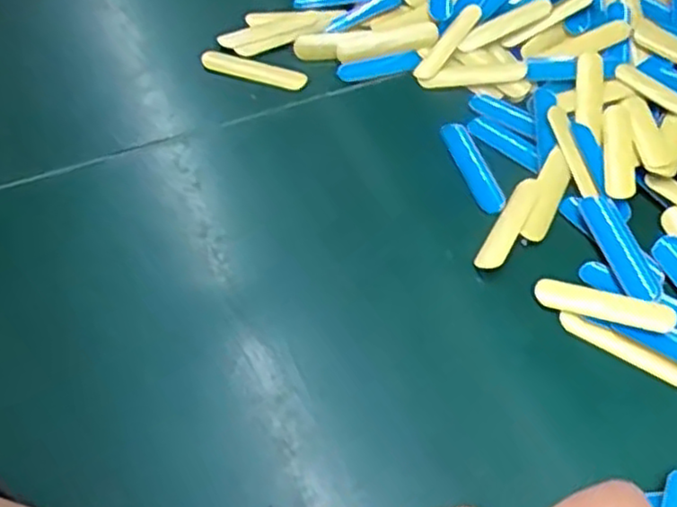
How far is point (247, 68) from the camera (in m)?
0.412
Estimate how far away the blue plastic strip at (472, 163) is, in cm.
38.1
